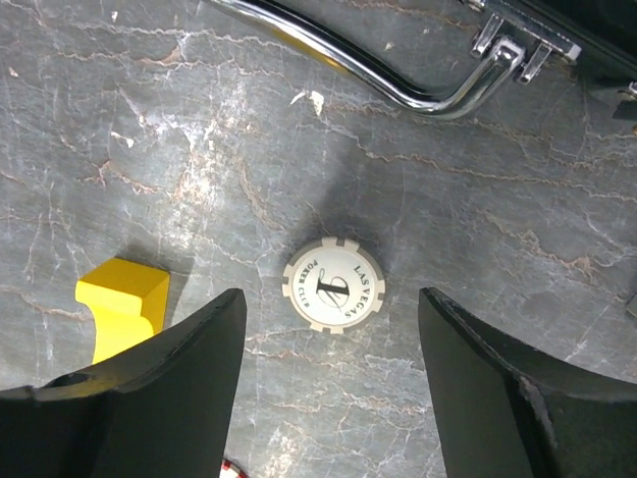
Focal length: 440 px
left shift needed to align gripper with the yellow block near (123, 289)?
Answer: Yes
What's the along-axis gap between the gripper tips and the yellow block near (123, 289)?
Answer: Around 0.7 centimetres to go.
